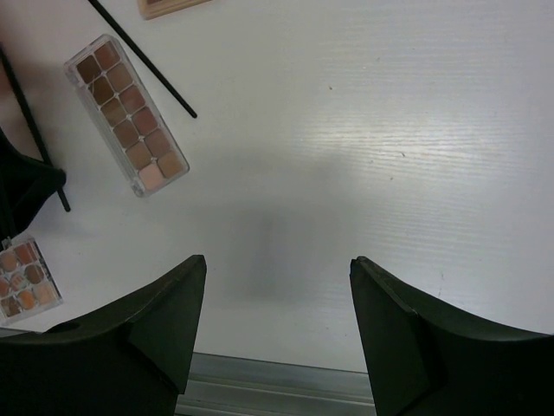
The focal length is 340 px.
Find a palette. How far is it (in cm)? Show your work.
Position in the image: (114, 95)
Edges: (86, 47), (166, 185)
Apparent size = sqrt((166 - 86)^2 + (185 - 47)^2) = 160 px
Physical size ≈ 13.4 cm
Depth = focal length * physical size / apparent size = 340 * 13.4 / 160 = 28.5 cm
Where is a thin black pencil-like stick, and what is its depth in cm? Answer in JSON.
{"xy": [158, 75], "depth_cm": 28.2}
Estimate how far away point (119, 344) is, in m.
0.070
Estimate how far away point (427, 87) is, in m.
0.256
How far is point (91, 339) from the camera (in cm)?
6.1
